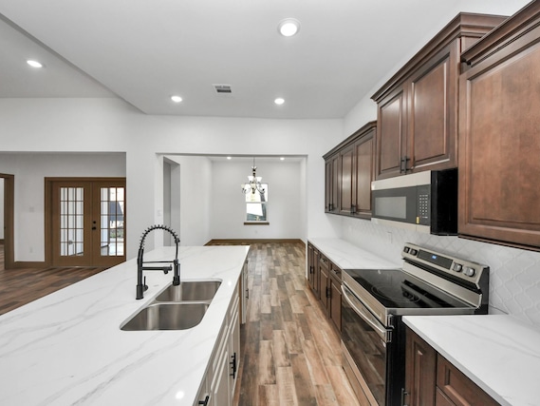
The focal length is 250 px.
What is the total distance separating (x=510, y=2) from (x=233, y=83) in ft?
7.86

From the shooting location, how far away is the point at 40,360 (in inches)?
36.7

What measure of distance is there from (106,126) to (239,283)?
3.54 metres

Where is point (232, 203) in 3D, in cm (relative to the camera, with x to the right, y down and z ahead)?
(-132, 0, 892)

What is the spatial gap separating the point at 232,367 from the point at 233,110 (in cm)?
335

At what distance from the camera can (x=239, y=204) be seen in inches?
352

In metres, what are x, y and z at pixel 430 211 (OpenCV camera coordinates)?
(0.91, 0.05, 1.41)

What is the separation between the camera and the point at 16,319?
127cm

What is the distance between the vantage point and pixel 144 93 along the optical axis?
329 cm

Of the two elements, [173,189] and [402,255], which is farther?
[173,189]

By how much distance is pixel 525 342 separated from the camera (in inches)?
43.4

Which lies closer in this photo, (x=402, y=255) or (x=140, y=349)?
(x=140, y=349)

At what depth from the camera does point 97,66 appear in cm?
260

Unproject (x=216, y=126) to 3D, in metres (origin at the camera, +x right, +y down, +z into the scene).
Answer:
(-0.88, -1.26, 4.15)

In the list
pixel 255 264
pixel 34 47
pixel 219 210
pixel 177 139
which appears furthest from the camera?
pixel 219 210

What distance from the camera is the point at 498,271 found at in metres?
1.44

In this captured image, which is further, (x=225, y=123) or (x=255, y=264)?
(x=255, y=264)

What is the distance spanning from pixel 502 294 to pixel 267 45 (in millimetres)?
2483

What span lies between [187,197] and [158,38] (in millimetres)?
4634

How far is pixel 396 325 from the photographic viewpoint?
1.43 m

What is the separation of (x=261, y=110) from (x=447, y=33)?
9.13 feet

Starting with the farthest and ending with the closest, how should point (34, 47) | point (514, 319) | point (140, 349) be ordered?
point (34, 47) > point (514, 319) > point (140, 349)

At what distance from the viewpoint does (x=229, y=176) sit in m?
8.88
